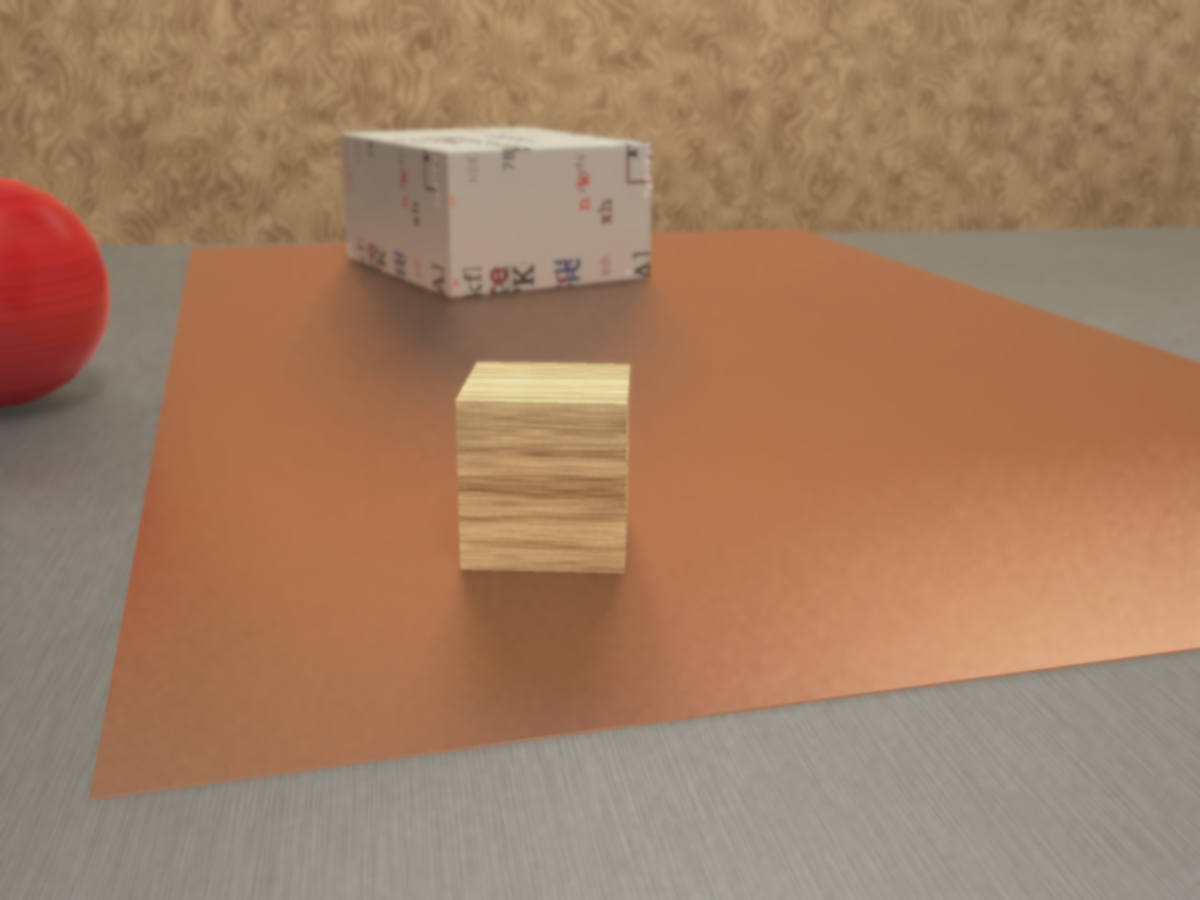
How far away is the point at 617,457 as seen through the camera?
0.232 meters

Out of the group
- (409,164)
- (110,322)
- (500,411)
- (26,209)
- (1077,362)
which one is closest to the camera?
(500,411)

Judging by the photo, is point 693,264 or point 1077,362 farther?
point 693,264

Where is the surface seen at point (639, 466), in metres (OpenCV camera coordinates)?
(0.009, 0.004, 0.299)

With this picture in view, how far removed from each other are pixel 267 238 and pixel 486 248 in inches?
13.13

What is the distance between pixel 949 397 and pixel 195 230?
1.803ft

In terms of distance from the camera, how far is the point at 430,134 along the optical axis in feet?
1.821

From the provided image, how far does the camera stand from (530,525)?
0.776 feet

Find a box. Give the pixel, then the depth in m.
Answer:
(497, 208), 0.490 m

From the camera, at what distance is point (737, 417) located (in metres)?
0.338

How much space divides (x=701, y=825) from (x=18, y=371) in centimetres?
23.6

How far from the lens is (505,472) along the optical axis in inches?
9.19

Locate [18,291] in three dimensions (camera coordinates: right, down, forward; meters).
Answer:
(-0.143, -0.039, 0.315)

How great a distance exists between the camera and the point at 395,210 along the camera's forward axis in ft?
1.715

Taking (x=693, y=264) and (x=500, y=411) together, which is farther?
(x=693, y=264)

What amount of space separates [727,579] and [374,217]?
352 mm

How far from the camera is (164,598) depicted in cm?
22.6

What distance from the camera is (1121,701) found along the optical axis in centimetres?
19.5
